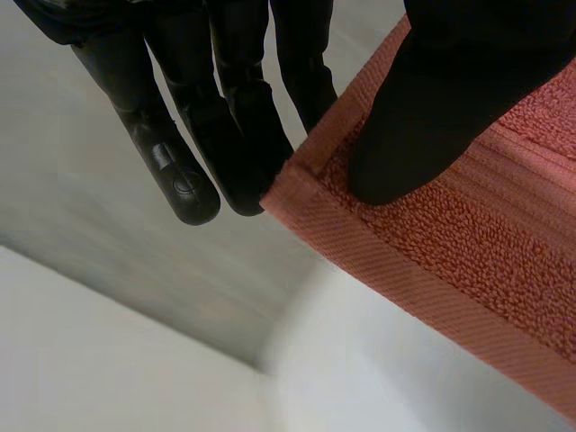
I'd like to know the distance between the spot at pixel [277, 105] and the spot at pixel [44, 161]. (Unit: cm) Write numbers in words. Answer: thirty-seven centimetres
Tell me how far into the scene the spot at pixel [224, 299] sits, measured from the camera. (Unit: cm) Write numbers in words. Answer: sixty-four centimetres
how far the spot at pixel [87, 230] from the spot at pixel [22, 253]
(Unit: cm) Write numbers in words. Answer: ten centimetres
